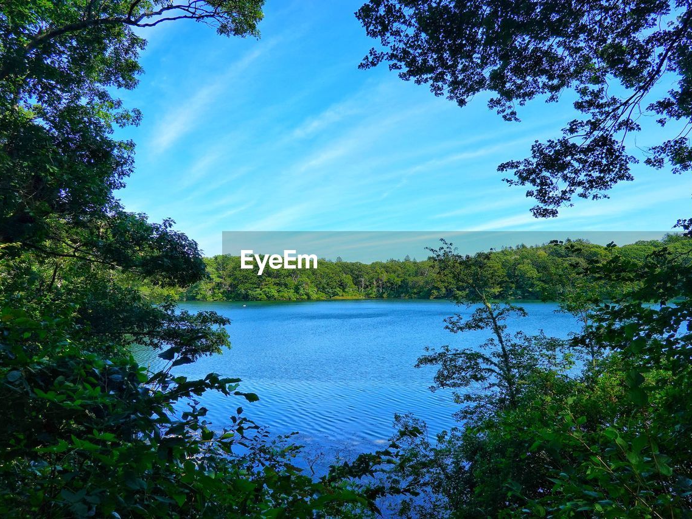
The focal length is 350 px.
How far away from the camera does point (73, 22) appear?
696 centimetres

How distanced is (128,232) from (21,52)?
10.9 feet

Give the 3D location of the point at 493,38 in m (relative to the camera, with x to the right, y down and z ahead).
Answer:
(1.67, -2.50, 4.00)

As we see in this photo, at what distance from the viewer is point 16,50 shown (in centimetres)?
558

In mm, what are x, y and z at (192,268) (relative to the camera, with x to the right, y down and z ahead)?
(-3412, 206, 7679)

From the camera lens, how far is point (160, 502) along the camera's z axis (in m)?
1.00

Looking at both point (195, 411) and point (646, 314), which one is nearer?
point (195, 411)

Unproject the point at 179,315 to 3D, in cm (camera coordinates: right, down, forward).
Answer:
(-446, 150, 923)

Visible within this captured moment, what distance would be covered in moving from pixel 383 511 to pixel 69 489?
7012 mm

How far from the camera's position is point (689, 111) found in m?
3.79

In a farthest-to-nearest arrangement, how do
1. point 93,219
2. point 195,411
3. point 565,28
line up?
point 93,219
point 565,28
point 195,411

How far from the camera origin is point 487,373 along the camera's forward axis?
32.5ft

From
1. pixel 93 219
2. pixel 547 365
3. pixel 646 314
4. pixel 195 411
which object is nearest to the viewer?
pixel 195 411

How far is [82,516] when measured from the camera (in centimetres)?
77

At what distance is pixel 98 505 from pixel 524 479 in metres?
5.00

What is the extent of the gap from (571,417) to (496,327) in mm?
8194

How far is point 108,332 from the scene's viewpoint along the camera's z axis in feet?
25.5

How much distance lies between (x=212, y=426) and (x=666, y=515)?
1053 centimetres

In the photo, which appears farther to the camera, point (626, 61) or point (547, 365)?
point (547, 365)

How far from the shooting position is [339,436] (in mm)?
9816

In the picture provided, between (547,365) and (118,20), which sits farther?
(547,365)

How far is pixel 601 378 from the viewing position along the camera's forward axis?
647 centimetres

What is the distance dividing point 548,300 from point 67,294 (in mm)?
9614
